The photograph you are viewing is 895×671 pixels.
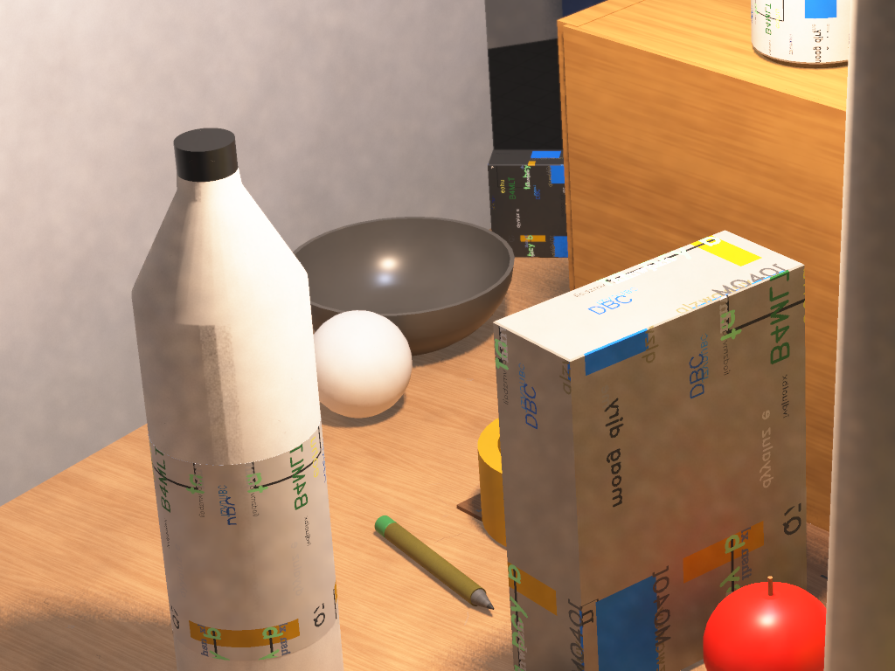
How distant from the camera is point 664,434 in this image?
1.432 m

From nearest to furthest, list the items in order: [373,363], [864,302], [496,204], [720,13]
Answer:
[864,302] → [720,13] → [373,363] → [496,204]

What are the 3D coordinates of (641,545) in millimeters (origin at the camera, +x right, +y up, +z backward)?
(98, -107, -1449)

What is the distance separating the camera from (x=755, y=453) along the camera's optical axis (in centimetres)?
147.9

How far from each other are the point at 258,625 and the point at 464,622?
149mm

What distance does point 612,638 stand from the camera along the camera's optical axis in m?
1.458

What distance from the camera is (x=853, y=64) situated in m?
1.072

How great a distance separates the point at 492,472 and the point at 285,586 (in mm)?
198

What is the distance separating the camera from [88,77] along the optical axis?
1.864m

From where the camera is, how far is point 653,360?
1.410 metres

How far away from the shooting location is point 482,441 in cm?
163.8

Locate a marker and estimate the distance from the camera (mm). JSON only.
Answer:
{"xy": [433, 562], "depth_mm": 1600}

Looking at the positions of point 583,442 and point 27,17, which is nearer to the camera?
point 583,442

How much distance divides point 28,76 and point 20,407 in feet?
0.734

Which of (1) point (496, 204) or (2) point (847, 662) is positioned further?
(1) point (496, 204)

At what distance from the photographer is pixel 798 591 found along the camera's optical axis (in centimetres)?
144.6

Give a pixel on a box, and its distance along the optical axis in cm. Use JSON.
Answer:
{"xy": [652, 454], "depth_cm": 143.2}

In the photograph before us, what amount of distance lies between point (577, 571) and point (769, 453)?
131 mm

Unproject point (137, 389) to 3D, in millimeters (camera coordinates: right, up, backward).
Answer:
(-214, -37, -1974)
